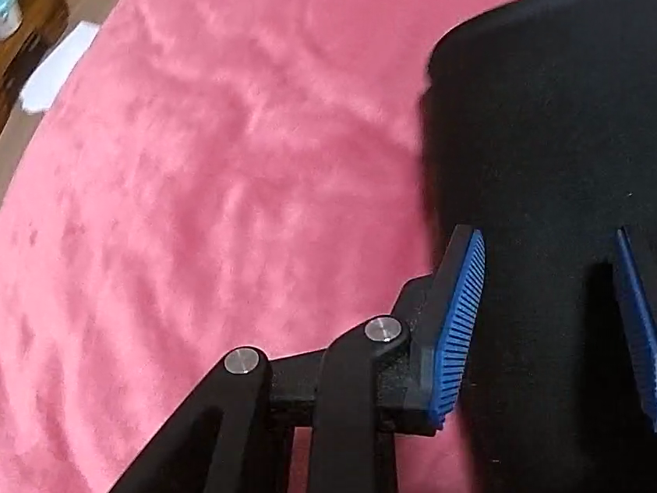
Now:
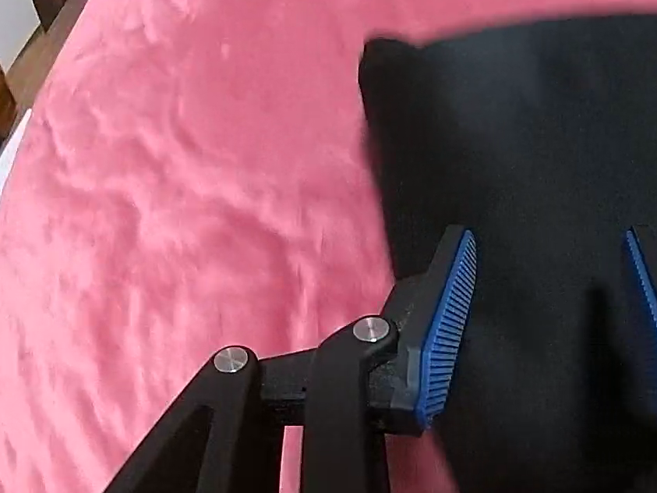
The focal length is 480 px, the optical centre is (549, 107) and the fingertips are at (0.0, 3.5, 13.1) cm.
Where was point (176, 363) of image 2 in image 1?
[279, 262]
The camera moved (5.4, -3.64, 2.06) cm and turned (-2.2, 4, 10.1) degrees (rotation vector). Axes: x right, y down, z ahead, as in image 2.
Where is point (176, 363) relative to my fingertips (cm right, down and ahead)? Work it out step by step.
Same point in image 1: (279, 262)
Lens distortion: too large to triangulate
Depth by eye ≈ 13.9 cm
Right of the camera ≈ -16.3 cm
Down from the camera ≈ 11.2 cm
Offset = (right, down, depth) − fingertips = (-16.3, 11.2, 13.9) − (0.0, 3.5, 13.1) = (-16.3, 7.7, 0.8) cm
Between the fingers? no
